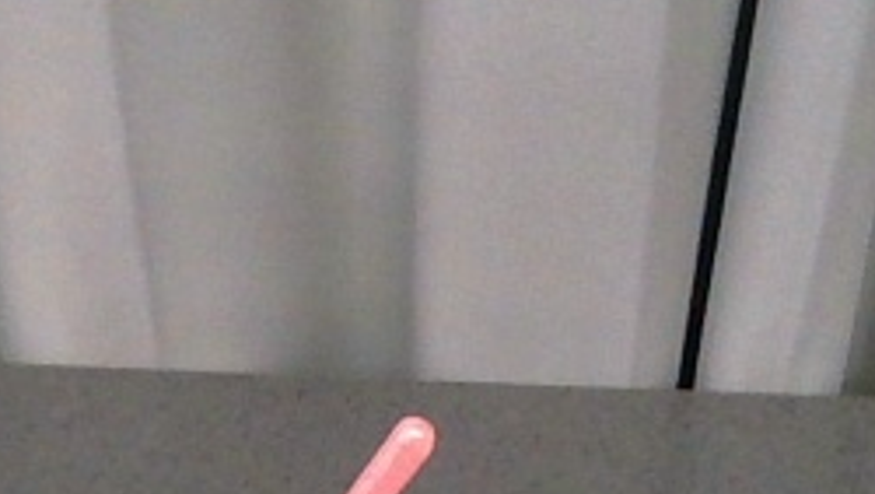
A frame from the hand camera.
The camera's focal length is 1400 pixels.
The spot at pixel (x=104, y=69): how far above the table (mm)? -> 153
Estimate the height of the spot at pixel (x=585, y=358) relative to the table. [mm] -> 16
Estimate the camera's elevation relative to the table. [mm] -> 354
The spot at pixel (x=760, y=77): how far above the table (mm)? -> 148
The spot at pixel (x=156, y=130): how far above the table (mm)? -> 125
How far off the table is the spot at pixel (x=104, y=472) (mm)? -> 0
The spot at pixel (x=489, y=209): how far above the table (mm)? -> 89
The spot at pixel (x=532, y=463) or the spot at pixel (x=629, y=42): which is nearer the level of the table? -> spot at pixel (x=532, y=463)
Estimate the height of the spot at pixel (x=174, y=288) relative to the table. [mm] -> 45
